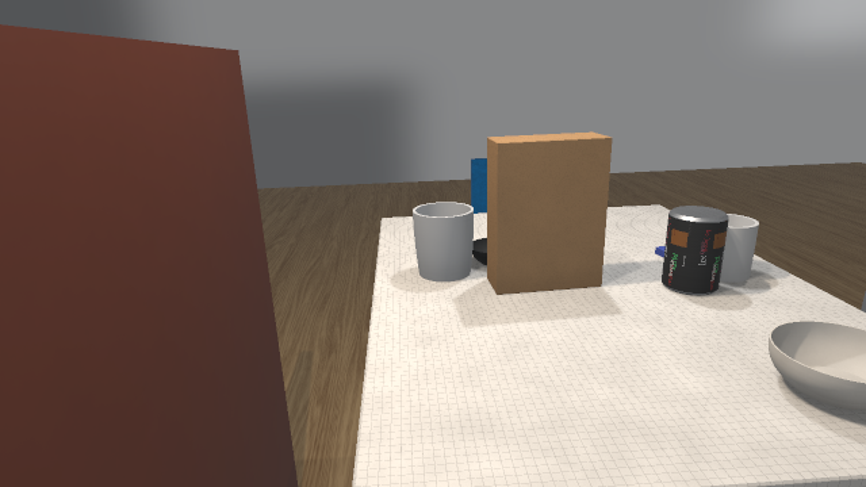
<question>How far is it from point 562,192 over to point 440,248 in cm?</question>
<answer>19.1 centimeters</answer>
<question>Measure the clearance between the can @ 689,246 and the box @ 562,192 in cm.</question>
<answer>8.6 centimeters</answer>
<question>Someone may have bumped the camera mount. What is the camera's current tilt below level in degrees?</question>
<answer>18°</answer>
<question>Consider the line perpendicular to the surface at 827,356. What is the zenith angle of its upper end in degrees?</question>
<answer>44°</answer>
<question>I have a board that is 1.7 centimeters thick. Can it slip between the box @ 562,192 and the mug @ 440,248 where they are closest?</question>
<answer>yep</answer>
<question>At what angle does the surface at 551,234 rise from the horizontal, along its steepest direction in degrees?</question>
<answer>90°</answer>
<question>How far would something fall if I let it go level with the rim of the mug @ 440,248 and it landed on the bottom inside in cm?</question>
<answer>9.9 centimeters</answer>
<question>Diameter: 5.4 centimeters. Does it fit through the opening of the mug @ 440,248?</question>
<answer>yep</answer>
